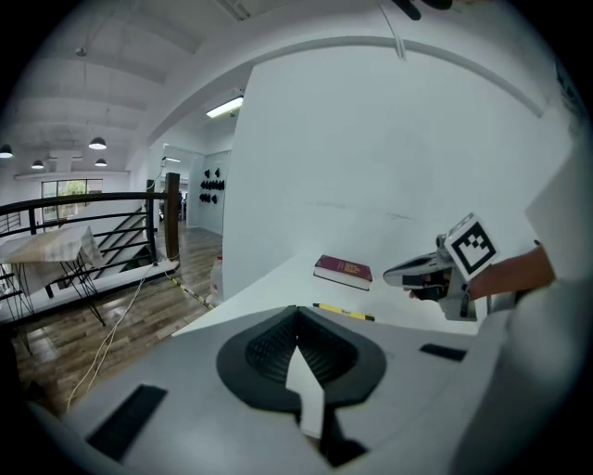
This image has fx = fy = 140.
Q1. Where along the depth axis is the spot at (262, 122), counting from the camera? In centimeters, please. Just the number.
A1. 70.6

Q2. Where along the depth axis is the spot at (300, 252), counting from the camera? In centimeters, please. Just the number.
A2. 73.1

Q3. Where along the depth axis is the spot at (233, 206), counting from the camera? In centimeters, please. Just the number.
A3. 86.8

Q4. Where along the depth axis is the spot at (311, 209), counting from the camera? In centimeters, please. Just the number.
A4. 67.5

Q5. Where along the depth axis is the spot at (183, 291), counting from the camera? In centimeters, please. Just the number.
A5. 128.6

